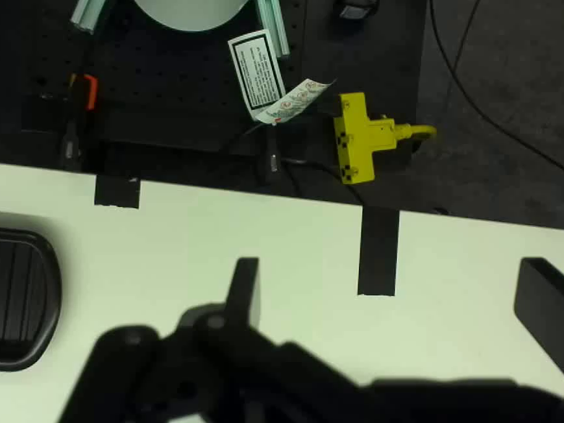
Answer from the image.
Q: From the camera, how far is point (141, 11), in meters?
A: 0.556 m.
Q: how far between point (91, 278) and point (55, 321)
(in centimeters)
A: 6.0 cm.
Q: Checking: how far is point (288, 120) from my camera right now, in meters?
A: 0.588 m.
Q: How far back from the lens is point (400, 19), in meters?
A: 0.604 m.
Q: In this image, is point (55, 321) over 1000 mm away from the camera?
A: Nope.
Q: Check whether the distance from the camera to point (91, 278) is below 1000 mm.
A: Yep.
